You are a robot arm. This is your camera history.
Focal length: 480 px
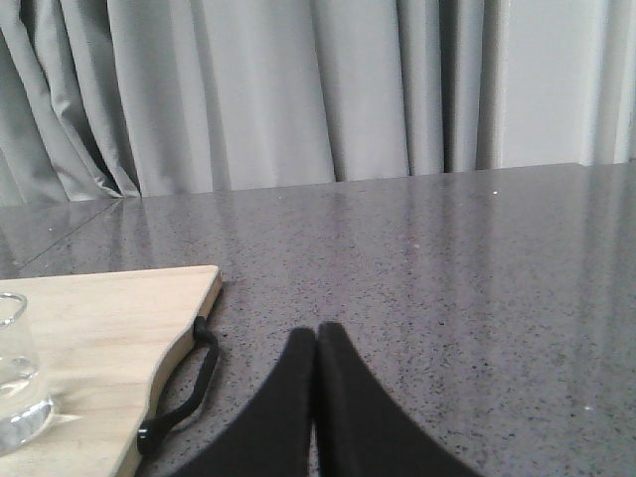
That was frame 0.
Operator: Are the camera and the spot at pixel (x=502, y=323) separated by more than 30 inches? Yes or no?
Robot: No
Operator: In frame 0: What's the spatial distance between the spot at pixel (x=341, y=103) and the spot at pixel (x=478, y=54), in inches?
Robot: 7.7 inches
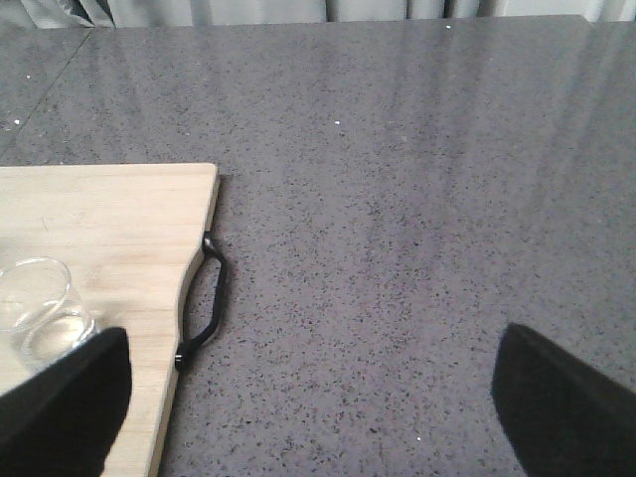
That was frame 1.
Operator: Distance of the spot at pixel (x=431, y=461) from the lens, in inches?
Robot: 10.6 inches
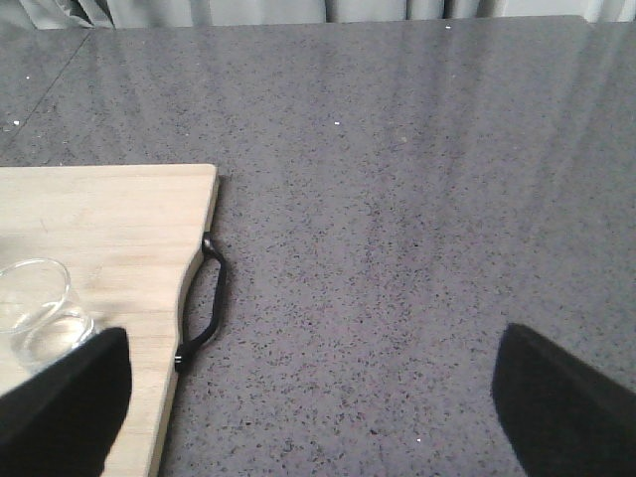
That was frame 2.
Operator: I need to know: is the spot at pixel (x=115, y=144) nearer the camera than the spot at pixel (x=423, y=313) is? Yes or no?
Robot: No
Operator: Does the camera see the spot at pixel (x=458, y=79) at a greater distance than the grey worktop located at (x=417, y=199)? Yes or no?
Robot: Yes
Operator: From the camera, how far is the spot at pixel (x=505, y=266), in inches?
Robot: 14.4 inches
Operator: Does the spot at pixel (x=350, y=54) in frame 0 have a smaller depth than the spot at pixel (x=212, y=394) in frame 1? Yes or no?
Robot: No
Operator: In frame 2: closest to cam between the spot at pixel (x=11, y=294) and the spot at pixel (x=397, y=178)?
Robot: The spot at pixel (x=11, y=294)
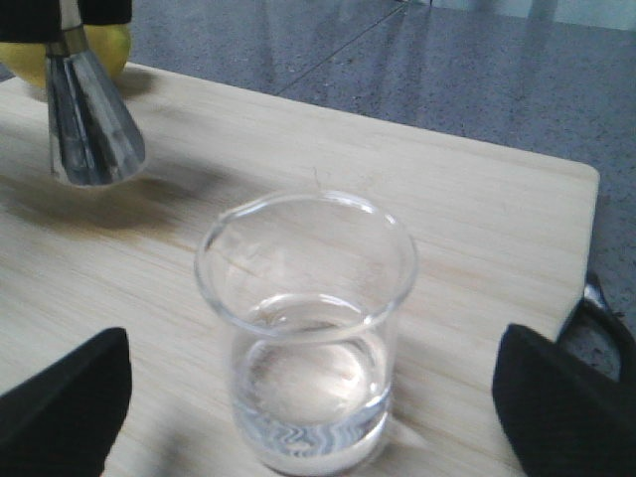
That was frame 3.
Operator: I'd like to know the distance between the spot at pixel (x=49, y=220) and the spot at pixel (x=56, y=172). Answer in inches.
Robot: 0.9 inches
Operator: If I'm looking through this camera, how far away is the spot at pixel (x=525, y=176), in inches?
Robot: 9.6 inches
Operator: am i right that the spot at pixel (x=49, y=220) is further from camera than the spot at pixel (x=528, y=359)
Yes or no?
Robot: Yes
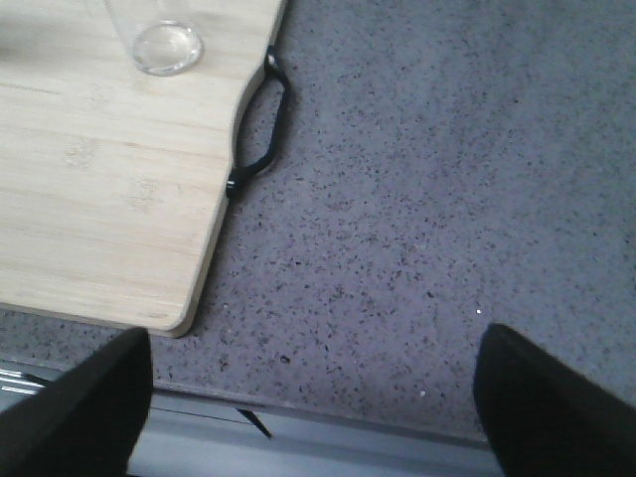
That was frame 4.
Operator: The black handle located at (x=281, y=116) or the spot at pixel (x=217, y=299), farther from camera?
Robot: The black handle located at (x=281, y=116)
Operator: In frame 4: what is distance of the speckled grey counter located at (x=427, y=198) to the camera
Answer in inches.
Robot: 11.2 inches
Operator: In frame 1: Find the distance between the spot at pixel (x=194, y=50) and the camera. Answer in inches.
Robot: 24.5 inches
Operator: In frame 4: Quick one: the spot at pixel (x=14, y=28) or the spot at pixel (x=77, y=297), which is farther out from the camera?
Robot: The spot at pixel (x=14, y=28)
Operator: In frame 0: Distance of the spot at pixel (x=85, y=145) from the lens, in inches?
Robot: 27.5 inches
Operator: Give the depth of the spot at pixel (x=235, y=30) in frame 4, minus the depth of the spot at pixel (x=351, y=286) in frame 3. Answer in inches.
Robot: 5.5 inches
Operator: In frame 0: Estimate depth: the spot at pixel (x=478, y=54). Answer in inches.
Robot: 26.2 inches
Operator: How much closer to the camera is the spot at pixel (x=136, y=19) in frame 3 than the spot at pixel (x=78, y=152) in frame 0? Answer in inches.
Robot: 7.3 inches
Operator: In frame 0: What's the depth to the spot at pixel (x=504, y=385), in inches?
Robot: 10.4 inches
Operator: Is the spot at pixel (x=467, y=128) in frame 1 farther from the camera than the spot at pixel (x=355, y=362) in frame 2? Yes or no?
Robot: Yes
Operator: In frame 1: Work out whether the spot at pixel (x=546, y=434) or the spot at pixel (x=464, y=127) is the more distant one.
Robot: The spot at pixel (x=464, y=127)
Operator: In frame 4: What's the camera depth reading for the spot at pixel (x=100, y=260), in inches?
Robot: 9.5 inches
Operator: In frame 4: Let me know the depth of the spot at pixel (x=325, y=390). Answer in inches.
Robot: 9.2 inches
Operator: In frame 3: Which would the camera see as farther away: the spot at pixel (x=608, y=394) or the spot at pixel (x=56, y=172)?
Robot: The spot at pixel (x=56, y=172)
